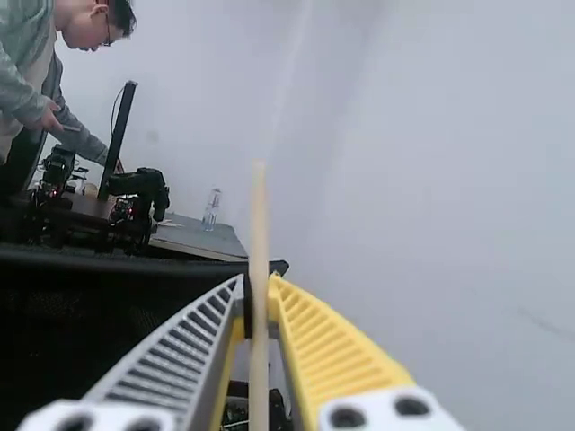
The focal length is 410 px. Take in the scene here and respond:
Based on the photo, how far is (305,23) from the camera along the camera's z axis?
1.875 meters

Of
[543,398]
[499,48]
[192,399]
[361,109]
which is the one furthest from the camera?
[361,109]

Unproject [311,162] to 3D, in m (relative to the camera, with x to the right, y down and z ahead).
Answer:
(0.138, -0.194, 1.669)

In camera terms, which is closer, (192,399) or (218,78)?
(192,399)

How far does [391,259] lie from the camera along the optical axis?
3.640 ft

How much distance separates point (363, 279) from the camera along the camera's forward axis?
1.202 meters

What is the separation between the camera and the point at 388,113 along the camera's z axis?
4.224 feet

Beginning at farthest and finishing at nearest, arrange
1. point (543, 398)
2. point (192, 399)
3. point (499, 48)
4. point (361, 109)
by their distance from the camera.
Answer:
1. point (361, 109)
2. point (499, 48)
3. point (543, 398)
4. point (192, 399)

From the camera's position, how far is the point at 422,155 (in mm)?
1096

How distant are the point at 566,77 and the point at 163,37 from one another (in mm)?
1453

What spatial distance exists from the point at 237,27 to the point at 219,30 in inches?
3.07

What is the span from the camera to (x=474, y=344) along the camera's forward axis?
82.2cm

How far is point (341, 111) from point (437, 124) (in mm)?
533

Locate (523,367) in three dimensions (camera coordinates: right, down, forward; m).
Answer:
(0.436, 0.280, 0.726)

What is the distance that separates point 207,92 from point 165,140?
0.891ft

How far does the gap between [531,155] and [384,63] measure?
0.703 m

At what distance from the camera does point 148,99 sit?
1725mm

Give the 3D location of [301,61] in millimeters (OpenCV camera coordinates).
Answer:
(108, -682, 1874)

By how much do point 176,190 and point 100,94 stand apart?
1.634ft

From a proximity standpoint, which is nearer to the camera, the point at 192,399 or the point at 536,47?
the point at 192,399

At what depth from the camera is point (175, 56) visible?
171.7 cm

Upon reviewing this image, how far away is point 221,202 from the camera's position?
5.991 ft

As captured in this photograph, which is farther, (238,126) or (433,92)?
(238,126)
